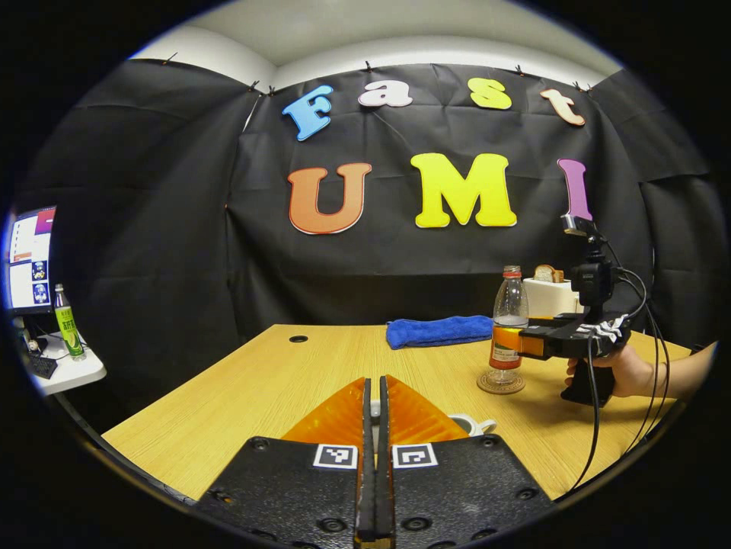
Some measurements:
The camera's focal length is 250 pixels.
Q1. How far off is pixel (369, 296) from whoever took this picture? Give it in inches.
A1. 29.9 inches

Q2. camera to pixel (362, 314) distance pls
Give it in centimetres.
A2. 77.2 centimetres

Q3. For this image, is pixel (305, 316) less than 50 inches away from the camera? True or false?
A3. true

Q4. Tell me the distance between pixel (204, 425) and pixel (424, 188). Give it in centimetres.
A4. 85.4 centimetres

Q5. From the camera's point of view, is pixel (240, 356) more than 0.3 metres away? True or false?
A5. true

